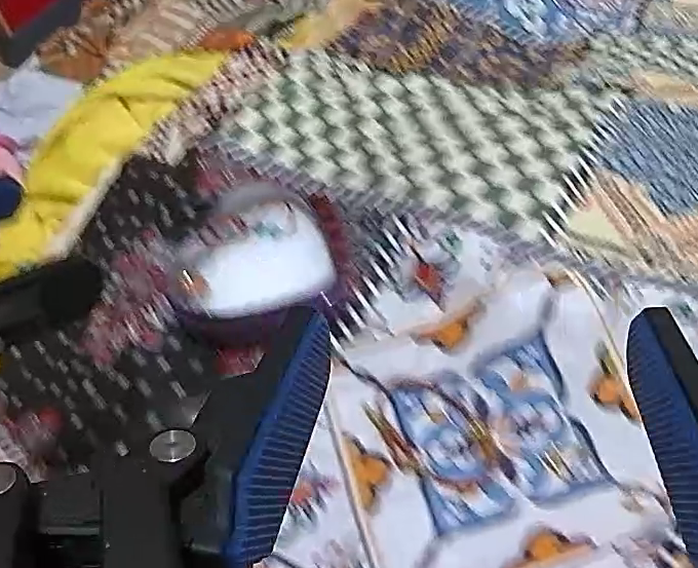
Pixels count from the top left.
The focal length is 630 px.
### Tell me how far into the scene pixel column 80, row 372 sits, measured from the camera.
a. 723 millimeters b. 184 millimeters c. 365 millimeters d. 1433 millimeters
c. 365 millimeters

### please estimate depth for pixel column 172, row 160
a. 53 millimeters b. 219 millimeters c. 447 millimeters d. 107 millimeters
c. 447 millimeters

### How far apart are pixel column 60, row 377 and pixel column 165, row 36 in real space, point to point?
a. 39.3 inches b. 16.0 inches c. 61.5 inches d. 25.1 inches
d. 25.1 inches

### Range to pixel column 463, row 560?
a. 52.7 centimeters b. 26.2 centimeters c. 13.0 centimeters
b. 26.2 centimeters

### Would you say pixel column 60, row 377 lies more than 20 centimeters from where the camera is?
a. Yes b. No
a. Yes

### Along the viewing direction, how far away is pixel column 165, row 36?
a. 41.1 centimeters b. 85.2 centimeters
b. 85.2 centimeters

